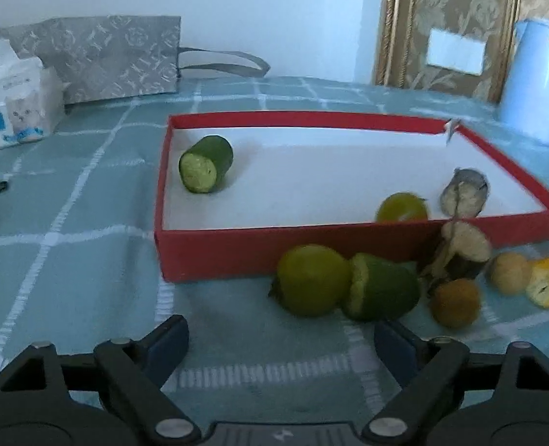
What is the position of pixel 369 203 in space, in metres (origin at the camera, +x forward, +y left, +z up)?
(0.270, -0.072, 0.015)

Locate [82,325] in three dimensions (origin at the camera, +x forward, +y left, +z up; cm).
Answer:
(15.8, 9.6, -5.0)

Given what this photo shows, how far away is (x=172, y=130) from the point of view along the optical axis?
0.317m

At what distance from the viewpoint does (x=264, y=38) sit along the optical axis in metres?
0.745

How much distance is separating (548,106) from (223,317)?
0.677 meters

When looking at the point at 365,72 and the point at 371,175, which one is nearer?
the point at 371,175

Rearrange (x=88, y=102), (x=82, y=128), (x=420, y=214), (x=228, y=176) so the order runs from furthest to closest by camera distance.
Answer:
1. (x=88, y=102)
2. (x=82, y=128)
3. (x=228, y=176)
4. (x=420, y=214)

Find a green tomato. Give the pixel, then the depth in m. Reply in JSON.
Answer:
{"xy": [313, 280], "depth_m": 0.161}

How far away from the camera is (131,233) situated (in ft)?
0.730

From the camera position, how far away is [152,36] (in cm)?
44.7

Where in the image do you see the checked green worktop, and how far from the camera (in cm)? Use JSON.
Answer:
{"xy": [43, 280], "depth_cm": 18.0}

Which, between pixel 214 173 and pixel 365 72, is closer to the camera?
pixel 214 173

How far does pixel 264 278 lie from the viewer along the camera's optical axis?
19.7cm

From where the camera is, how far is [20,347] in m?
0.139

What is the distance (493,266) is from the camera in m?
0.195

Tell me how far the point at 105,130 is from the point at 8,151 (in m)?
0.122

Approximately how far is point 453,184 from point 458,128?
16.5cm

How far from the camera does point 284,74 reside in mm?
798

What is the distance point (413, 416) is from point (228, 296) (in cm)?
13.4
